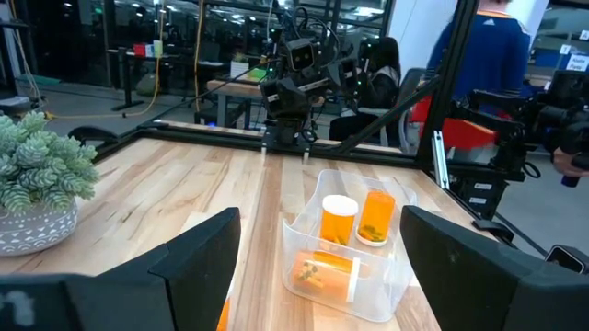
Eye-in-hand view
Query: Find: distance between gripper tips and the plant seen at (x=48, y=173).
Result: about 0.33m
Query: Find: distance between gripper tips and the white cap seen at (x=340, y=206).
Result: about 0.28m
Query: Find: distance between gripper tips and the bottle seen at (x=371, y=231).
Result: about 0.34m
